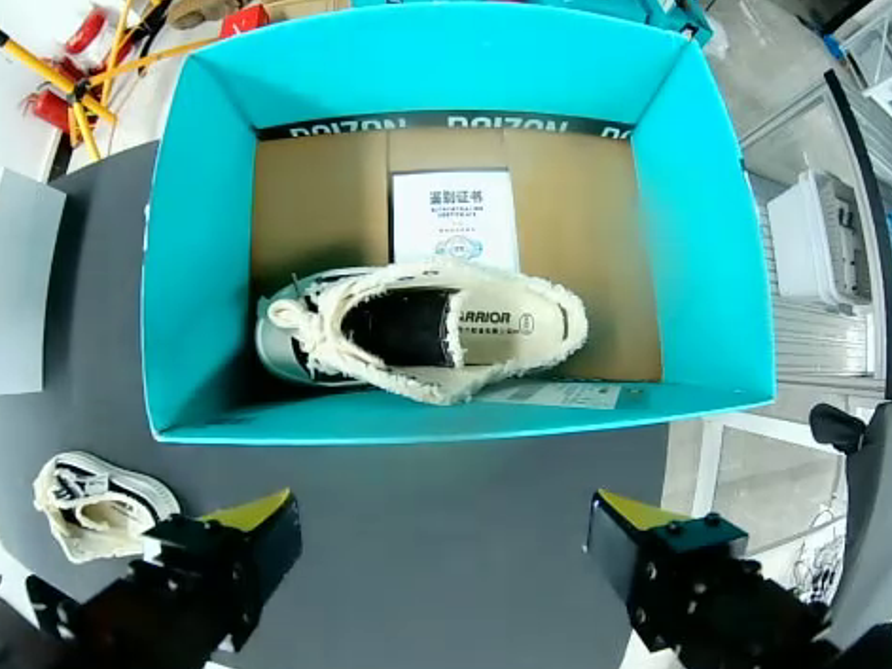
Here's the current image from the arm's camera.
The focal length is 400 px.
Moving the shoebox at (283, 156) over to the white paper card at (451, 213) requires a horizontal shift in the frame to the right.
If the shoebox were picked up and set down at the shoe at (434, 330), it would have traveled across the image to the right.
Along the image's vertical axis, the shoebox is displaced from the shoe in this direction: up.
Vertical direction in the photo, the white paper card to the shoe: down.
